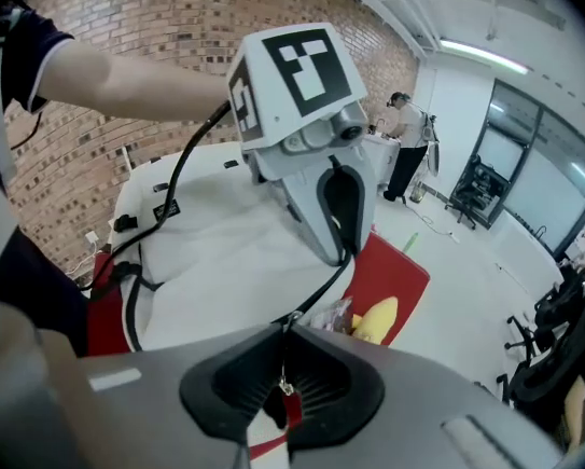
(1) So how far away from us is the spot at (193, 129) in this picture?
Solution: 94.0cm or so.
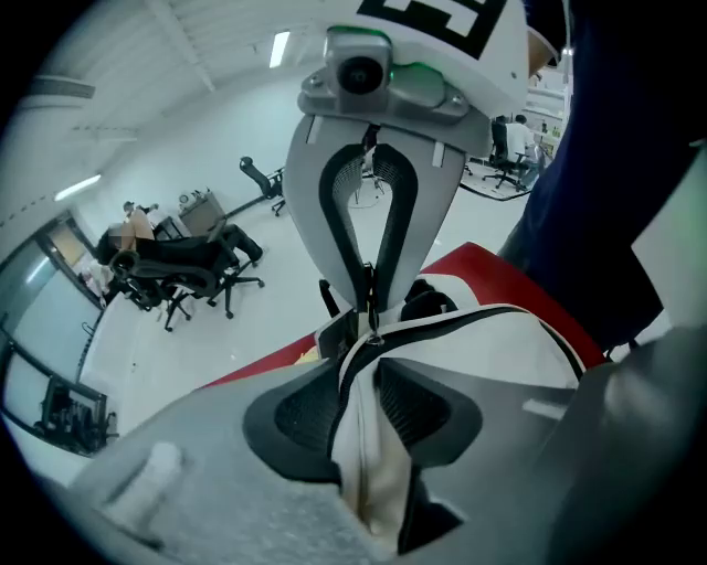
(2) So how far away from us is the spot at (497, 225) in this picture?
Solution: 152.6cm or so.
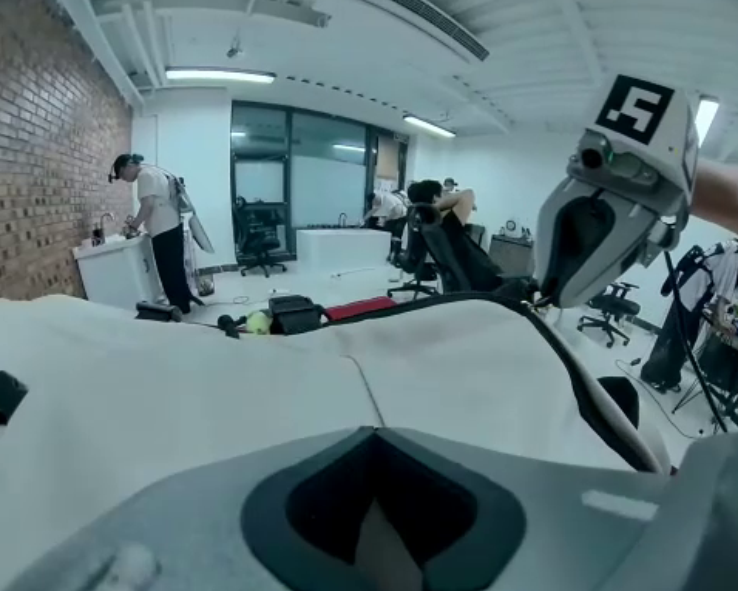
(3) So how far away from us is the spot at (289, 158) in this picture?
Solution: 335.7cm or so.
